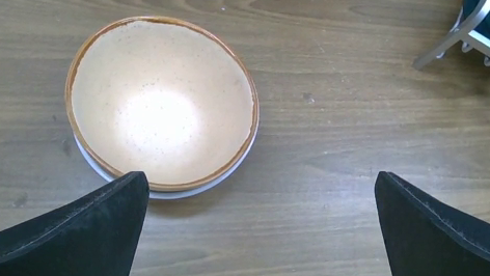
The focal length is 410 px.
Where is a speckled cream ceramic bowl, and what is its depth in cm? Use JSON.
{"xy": [163, 104], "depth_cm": 29.5}
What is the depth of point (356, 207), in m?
0.331
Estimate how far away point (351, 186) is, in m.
0.335
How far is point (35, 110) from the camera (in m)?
0.300
